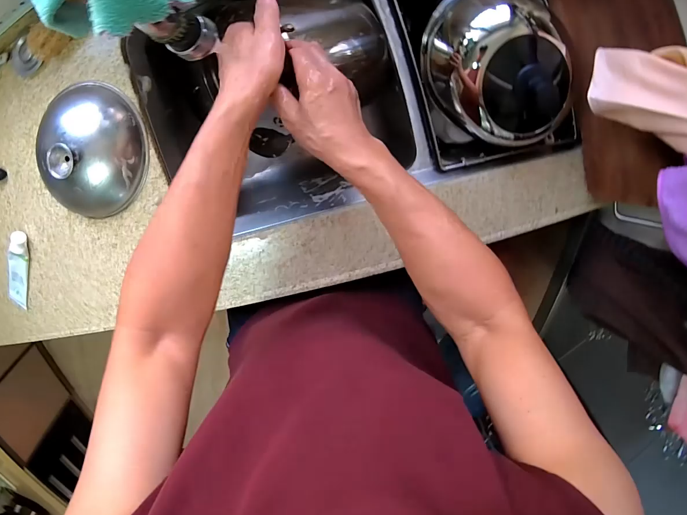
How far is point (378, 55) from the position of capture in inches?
19.04

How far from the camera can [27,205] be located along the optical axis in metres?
0.451

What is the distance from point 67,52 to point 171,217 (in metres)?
0.397

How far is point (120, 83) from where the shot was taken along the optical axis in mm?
395

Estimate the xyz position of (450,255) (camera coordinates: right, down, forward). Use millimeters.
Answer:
(99, -1, 319)

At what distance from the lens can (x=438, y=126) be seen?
54.3cm

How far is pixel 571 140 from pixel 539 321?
427 mm

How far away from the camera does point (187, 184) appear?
0.888ft

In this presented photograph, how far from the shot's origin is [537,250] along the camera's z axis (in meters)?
0.999

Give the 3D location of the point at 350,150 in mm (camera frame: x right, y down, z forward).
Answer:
(8, -99, 323)

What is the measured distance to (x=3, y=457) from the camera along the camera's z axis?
0.944m

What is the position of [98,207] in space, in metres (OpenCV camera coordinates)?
(-0.380, -0.077, 0.461)

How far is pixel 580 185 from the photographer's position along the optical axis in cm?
51.9

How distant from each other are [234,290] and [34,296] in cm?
45.6

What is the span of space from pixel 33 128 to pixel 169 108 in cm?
25.2

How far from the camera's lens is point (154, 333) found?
26.1cm

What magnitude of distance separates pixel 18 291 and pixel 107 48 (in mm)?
540
